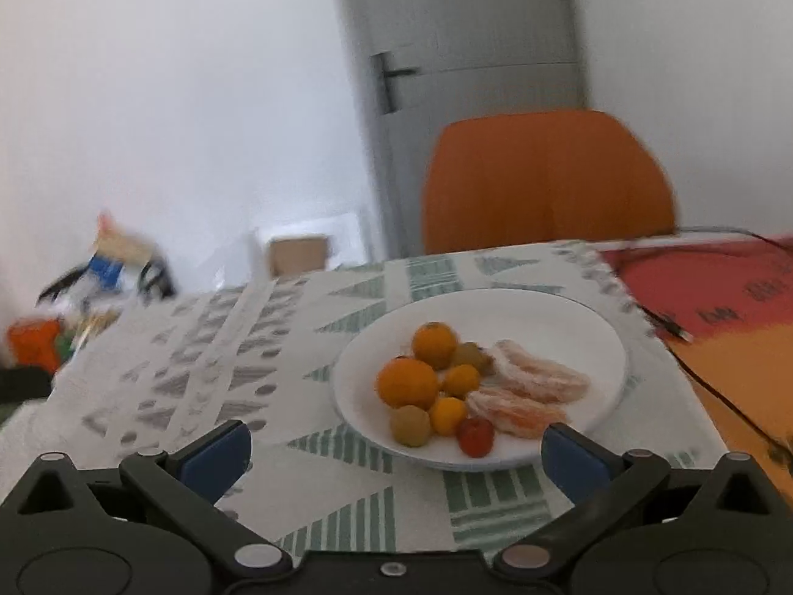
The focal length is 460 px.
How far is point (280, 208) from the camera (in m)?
1.804
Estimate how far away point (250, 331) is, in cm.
48.7
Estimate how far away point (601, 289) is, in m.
0.419
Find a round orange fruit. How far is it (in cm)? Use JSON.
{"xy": [460, 381], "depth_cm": 31.8}
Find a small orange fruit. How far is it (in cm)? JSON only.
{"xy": [405, 381], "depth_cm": 30.3}
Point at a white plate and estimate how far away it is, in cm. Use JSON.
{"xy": [555, 326], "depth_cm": 35.0}
